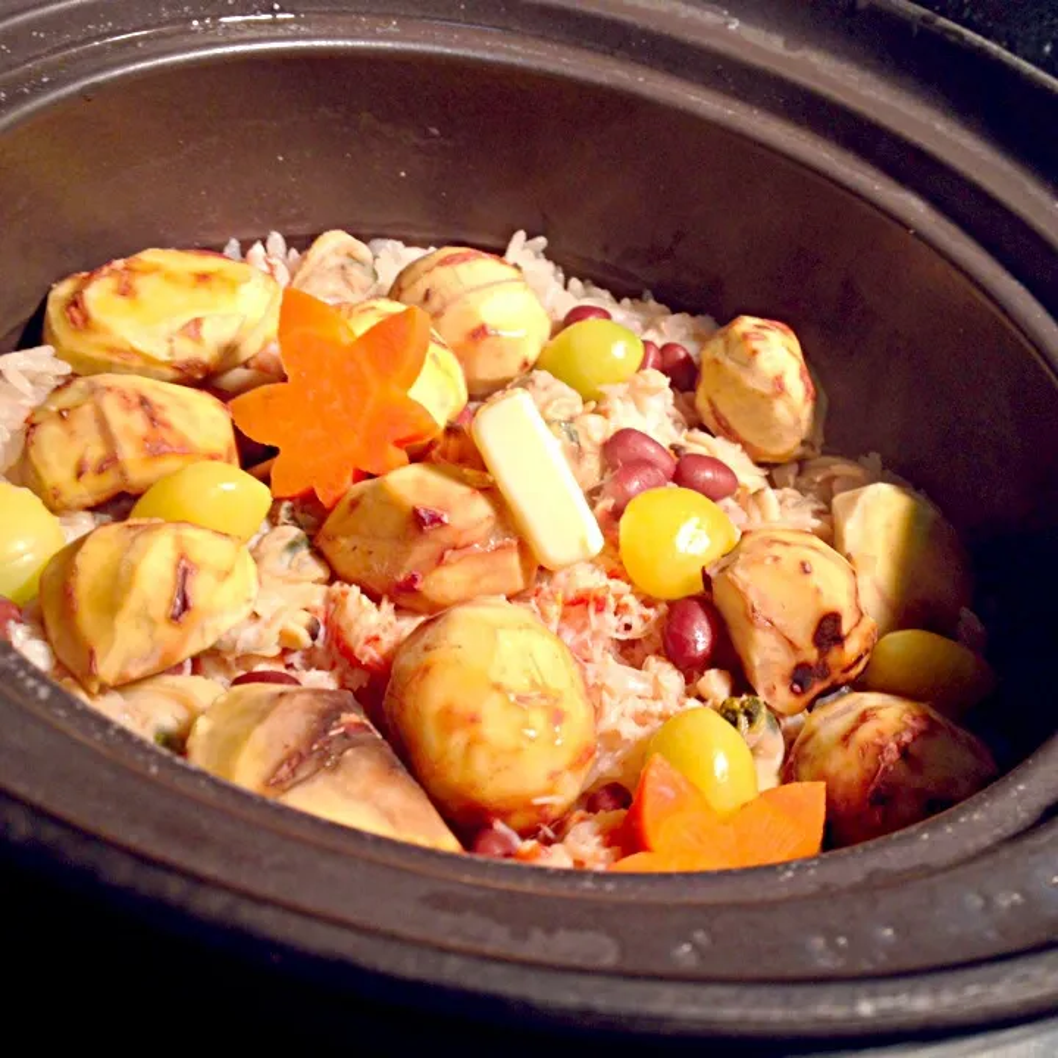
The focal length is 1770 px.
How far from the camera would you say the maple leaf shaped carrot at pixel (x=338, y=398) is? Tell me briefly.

0.248 meters.

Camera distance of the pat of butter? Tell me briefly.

I'd say 0.237 meters.

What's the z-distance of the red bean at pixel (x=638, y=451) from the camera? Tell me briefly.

The red bean at pixel (x=638, y=451) sits about 0.263 meters away.

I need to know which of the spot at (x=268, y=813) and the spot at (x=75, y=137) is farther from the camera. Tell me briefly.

I'd go with the spot at (x=75, y=137).

